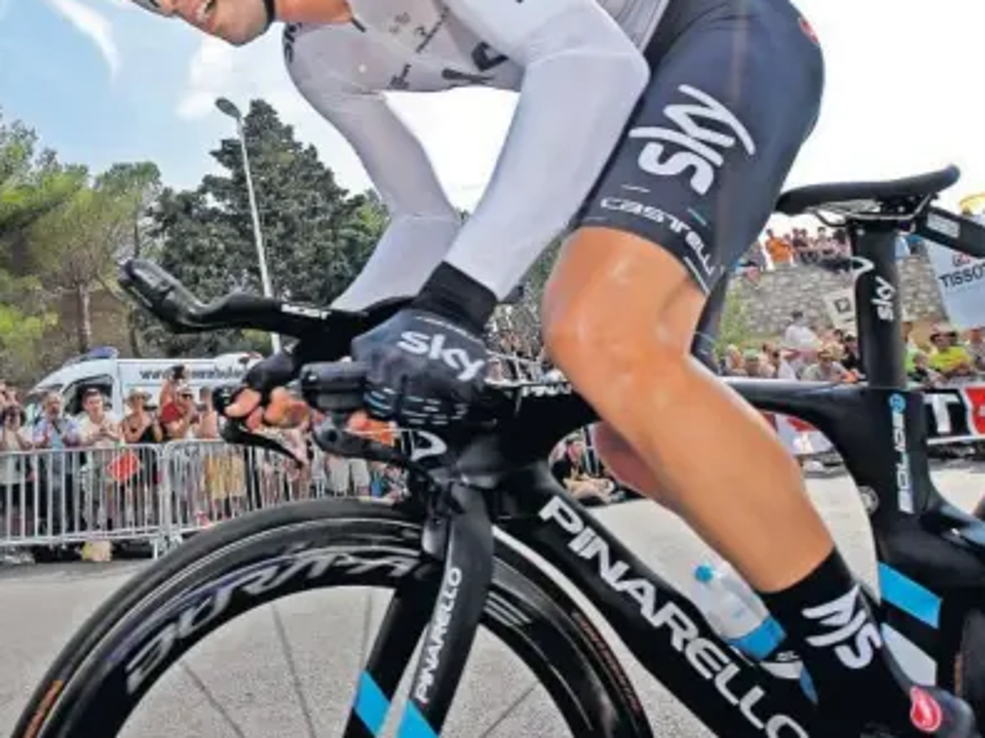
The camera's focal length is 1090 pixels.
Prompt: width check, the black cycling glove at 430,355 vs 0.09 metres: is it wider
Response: yes

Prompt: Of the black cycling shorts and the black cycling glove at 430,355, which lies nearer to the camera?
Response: the black cycling glove

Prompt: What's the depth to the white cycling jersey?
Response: 1.25 metres

